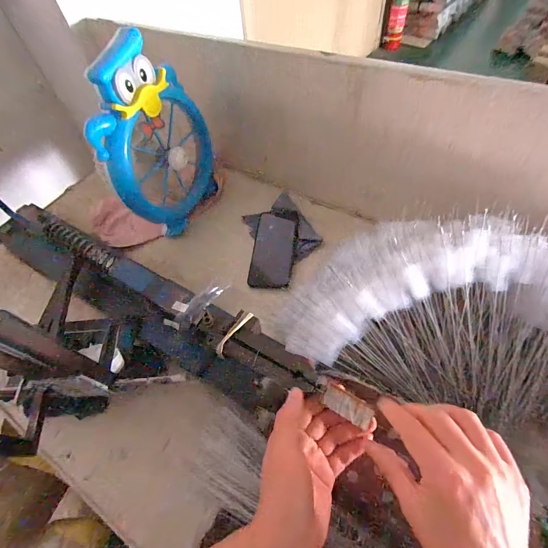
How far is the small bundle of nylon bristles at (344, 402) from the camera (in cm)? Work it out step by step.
Opposite edges: (321, 388), (371, 421)
Real size parallel to the image plane ≈ 5.8 cm
Size in the image = √((371 − 321)² + (421 − 388)²) = 60 px
Focal length ≈ 320 px
Depth = focal length × real size ÷ size in the image = 320 × 5.8 ÷ 60 = 30.9 cm
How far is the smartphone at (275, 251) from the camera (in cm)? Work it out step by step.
Opposite edges: (279, 216), (266, 289)
Real size parallel to the image plane ≈ 13.8 cm
Size in the image = √((279 − 266)² + (289 − 216)²) = 74 px
Depth = focal length × real size ÷ size in the image = 320 × 13.8 ÷ 74 = 59.7 cm
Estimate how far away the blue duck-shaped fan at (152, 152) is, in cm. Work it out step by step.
Opposite edges: (132, 26), (157, 238)
Real size parallel to the image plane ≈ 37.2 cm
Size in the image = √((157 − 132)² + (238 − 26)²) = 213 px
Depth = focal length × real size ÷ size in the image = 320 × 37.2 ÷ 213 = 55.9 cm
